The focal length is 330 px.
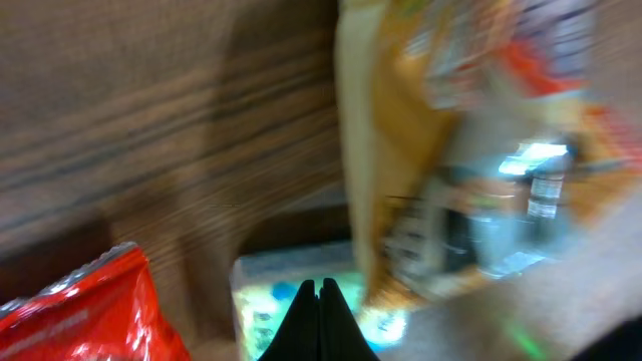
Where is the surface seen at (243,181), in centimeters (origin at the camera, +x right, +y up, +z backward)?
(-3.0, 0.0, -12.5)

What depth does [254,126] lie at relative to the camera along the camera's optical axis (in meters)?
0.119

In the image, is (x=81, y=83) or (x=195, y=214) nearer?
(x=81, y=83)

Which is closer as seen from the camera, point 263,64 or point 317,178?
point 263,64

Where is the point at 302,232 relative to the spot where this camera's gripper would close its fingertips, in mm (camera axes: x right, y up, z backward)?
(-8, 11, -48)

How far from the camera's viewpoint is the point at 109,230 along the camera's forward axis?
114mm

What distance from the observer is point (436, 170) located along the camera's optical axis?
0.282 ft

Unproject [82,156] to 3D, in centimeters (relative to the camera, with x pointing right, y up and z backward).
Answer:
(-7.7, 0.8, -10.3)

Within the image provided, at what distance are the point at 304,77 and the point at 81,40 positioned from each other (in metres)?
0.068

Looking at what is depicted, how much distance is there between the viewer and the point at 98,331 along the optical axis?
0.096 m

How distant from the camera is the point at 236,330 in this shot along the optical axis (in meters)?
0.150

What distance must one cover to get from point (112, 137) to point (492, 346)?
0.274m

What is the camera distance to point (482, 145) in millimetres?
81

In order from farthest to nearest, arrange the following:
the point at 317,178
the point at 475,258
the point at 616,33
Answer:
the point at 616,33 → the point at 317,178 → the point at 475,258

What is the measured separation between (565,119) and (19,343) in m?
0.157

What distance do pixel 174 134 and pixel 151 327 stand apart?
0.063 meters

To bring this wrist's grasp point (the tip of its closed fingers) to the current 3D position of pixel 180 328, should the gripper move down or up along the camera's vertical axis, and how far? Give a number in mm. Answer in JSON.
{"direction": "down", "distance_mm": 29}

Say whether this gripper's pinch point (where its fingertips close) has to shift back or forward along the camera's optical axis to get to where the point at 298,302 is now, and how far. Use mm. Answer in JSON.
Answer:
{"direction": "back", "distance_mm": 18}

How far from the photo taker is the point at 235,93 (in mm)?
113

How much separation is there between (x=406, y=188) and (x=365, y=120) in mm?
25

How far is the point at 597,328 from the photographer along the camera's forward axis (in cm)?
29.5

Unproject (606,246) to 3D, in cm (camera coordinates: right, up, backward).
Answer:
(21.8, -5.0, -24.7)

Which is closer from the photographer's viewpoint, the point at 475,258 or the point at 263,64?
the point at 475,258

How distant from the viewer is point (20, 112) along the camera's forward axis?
9.4 centimetres

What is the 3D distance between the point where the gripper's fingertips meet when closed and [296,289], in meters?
0.032

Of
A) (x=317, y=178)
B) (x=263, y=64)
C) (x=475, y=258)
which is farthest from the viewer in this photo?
(x=317, y=178)

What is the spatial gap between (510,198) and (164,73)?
0.108m
